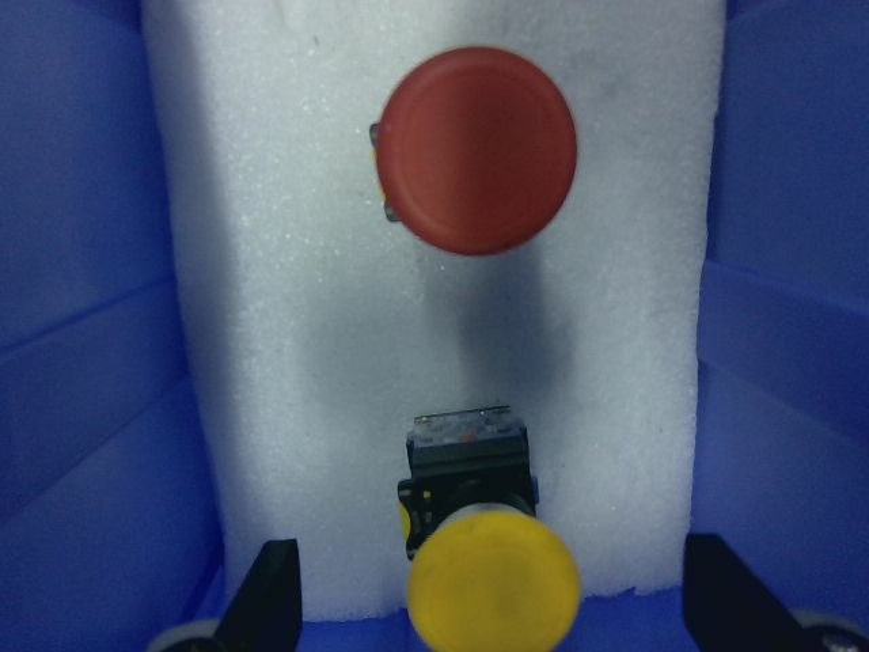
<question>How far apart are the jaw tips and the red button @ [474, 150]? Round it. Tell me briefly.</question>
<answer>Measured from the fingertips, the red button @ [474, 150] is 10 cm away.</answer>
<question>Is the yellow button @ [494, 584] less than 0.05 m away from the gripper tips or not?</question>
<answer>yes</answer>
